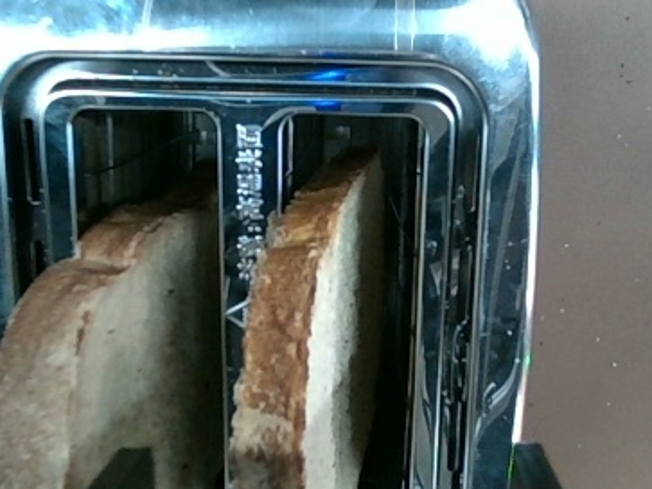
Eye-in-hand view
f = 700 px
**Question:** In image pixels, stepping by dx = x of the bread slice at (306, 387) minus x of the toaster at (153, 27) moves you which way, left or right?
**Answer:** Right.

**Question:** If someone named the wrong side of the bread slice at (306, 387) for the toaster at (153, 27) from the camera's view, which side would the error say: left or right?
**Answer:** Right.

